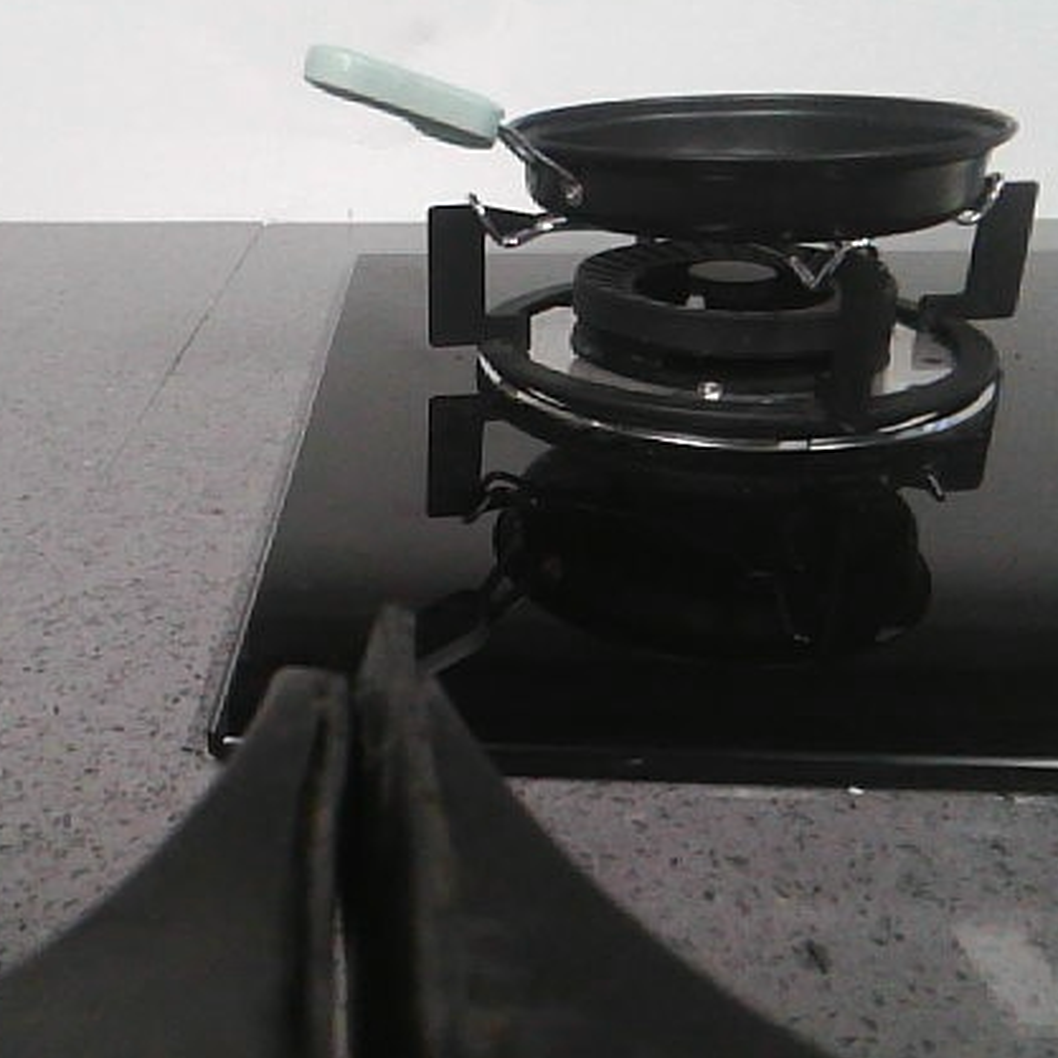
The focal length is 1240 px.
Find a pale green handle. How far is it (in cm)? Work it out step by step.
Location: (399, 95)
Edges: (306, 62), (497, 131)
Size in the image = √((497 − 306)² + (131 − 62)²) = 203 px
True size ≈ 6.2 cm
Depth = focal length × true size / size in the image = 1240 × 6.2 / 203 = 37.9 cm
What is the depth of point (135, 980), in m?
0.066
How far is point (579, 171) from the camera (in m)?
0.392
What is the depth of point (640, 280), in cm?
43.1
